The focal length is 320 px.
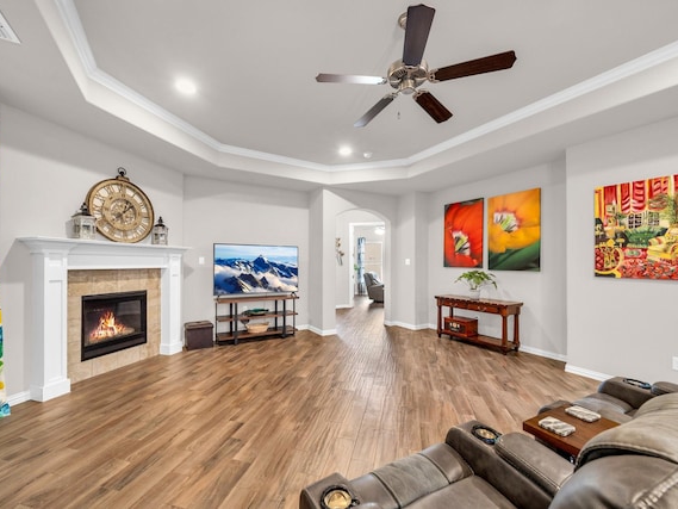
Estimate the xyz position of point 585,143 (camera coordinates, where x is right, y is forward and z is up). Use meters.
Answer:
(2.80, 3.63, 1.26)

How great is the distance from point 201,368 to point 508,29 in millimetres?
4394

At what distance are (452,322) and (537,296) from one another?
128 centimetres

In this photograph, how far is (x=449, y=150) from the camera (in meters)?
4.38

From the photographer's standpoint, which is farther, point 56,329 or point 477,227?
point 477,227

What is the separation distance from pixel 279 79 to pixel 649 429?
3193 millimetres

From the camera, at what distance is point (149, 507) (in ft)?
5.52

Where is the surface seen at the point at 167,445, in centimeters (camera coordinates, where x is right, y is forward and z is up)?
(-123, 224, -136)

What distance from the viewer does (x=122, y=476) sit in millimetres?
1922

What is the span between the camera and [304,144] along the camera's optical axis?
444 centimetres

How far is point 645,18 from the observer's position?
2.19 meters

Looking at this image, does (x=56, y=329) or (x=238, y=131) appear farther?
(x=238, y=131)

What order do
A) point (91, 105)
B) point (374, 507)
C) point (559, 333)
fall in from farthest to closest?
1. point (559, 333)
2. point (91, 105)
3. point (374, 507)

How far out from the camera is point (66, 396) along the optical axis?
2.98 meters

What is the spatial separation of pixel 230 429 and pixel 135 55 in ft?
10.1

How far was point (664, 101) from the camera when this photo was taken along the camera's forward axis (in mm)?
2743

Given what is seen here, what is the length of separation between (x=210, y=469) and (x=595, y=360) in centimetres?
398

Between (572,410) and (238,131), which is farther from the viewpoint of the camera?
(238,131)

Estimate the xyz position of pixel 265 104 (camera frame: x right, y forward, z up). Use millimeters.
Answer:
(-780, 3320, 1582)

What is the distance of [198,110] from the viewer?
345cm

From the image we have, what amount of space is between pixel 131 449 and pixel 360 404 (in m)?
1.79

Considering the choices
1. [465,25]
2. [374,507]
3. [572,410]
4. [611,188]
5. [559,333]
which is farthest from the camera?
[559,333]

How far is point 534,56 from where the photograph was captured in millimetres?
2571
